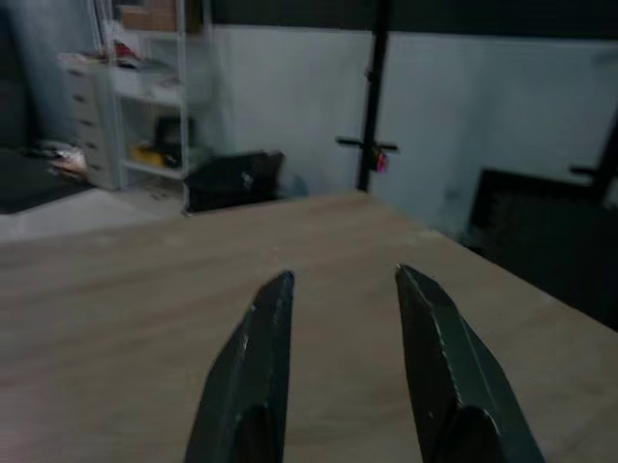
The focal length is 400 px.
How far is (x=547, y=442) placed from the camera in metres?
0.273

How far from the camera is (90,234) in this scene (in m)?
0.494

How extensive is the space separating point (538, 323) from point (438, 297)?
36.8 centimetres

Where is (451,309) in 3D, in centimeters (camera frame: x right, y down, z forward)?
(2.8, 1.6, 8.3)

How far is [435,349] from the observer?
76 millimetres

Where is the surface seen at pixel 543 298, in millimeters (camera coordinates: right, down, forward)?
(244, 73, 433)

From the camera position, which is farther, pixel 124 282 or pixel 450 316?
pixel 124 282

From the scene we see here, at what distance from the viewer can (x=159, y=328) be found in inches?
13.99

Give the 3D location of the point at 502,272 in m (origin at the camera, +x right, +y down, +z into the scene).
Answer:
(0.222, 0.050, 0.480)

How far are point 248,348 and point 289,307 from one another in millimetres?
29

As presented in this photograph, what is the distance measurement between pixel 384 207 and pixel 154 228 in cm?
35.1

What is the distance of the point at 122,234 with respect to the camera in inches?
19.68

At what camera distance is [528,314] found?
405mm

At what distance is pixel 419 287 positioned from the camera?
92 millimetres

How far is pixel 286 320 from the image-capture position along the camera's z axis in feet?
0.318

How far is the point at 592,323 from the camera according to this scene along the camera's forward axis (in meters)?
0.397

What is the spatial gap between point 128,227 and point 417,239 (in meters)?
0.389
